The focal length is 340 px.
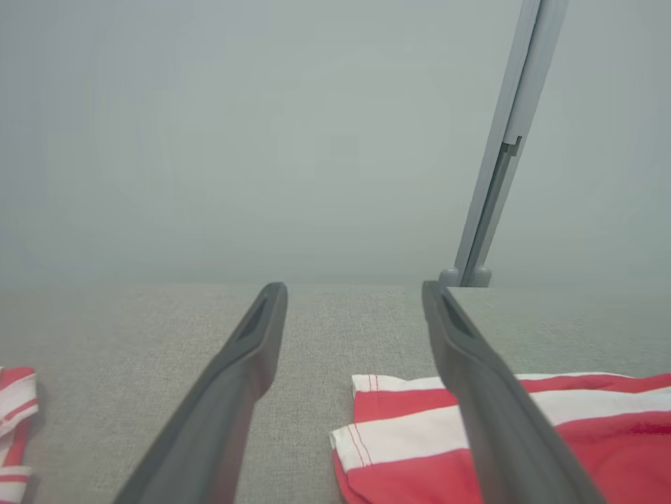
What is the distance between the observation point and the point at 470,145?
58.8 centimetres

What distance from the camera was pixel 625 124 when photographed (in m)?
0.58

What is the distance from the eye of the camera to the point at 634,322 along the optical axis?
33.9 centimetres

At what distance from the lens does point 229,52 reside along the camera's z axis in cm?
50.6

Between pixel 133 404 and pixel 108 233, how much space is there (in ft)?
1.58

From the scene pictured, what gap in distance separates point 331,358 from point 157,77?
485 mm

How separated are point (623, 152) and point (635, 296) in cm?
35.3

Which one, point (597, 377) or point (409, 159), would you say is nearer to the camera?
point (597, 377)

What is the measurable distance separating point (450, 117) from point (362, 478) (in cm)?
54.8

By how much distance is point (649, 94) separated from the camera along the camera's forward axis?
552mm

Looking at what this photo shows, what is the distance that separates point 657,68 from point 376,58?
1.594ft

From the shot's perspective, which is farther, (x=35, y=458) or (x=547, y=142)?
(x=547, y=142)

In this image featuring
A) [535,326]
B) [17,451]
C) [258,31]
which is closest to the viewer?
[17,451]

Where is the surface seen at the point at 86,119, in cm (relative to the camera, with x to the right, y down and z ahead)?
(-36.6, -19.5, 52.9)

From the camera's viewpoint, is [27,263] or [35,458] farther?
[27,263]

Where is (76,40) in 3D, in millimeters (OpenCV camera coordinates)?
(-351, -286, 484)

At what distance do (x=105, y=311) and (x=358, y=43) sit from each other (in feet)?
1.56

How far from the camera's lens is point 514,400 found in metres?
0.06

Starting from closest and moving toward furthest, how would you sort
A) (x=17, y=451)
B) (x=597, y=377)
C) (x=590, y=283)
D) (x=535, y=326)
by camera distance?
(x=17, y=451)
(x=597, y=377)
(x=535, y=326)
(x=590, y=283)

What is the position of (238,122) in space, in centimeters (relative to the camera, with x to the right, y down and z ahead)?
(-14.7, -20.0, 54.8)

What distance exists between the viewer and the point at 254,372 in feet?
0.26

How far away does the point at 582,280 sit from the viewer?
73.1 cm

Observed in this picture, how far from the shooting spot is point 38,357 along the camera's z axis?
0.26 meters
